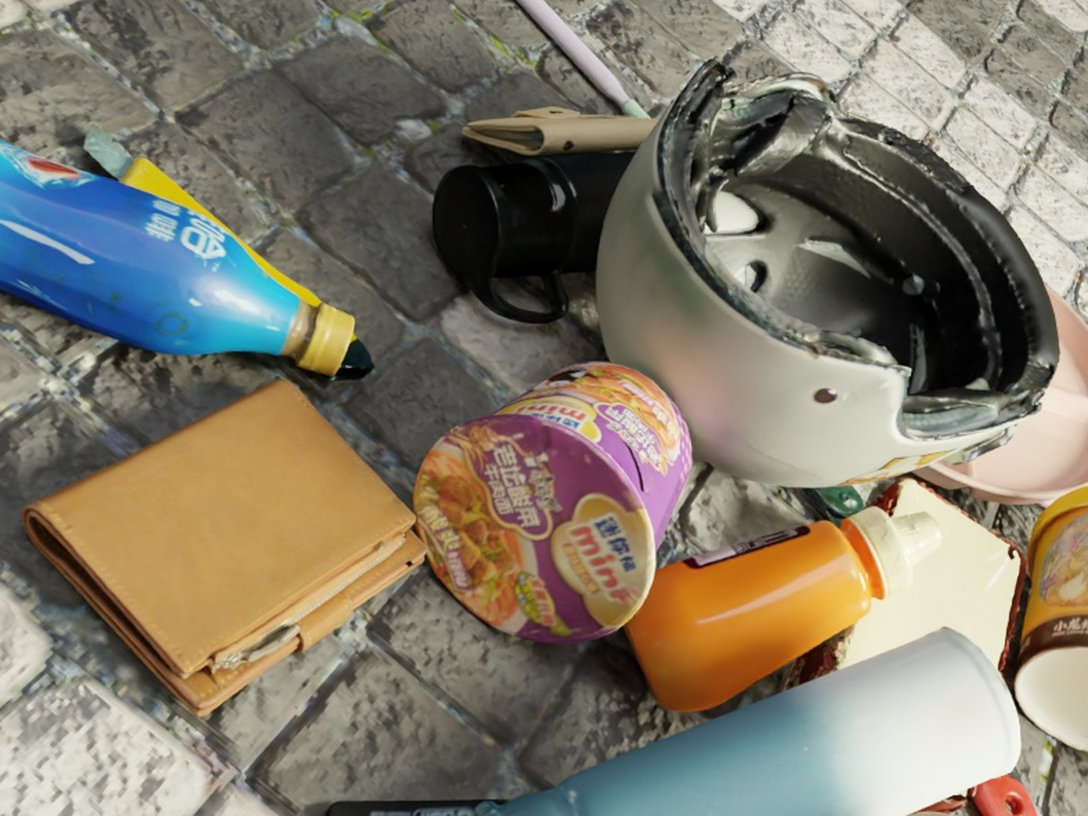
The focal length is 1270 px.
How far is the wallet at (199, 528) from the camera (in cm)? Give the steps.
Opposite edges: (104, 620), (357, 453)
Actual span ≈ 12.3 cm
Span in pixels = sqrt((357 - 104)^2 + (620 - 453)^2) = 303 px
Distance = focal length * actual span / span in pixels = 1270 * 12.3 / 303 = 51.6 cm
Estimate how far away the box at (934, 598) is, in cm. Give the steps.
Opposite edges: (796, 663), (1006, 661)
Actual span ≈ 10.3 cm
Span in pixels = sqrt((1006 - 796)^2 + (663 - 661)^2) = 210 px
Distance = focal length * actual span / span in pixels = 1270 * 10.3 / 210 = 62.3 cm
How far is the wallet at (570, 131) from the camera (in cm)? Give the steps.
Opposite edges: (461, 132), (655, 121)
Actual span ≈ 11.6 cm
Span in pixels = sqrt((655 - 461)^2 + (132 - 121)^2) = 194 px
Distance = focal length * actual span / span in pixels = 1270 * 11.6 / 194 = 75.9 cm
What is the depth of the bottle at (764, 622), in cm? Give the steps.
Opposite edges: (637, 663), (930, 516)
Actual span ≈ 14.9 cm
Span in pixels = sqrt((930 - 637)^2 + (663 - 516)^2) = 328 px
Distance = focal length * actual span / span in pixels = 1270 * 14.9 / 328 = 57.7 cm
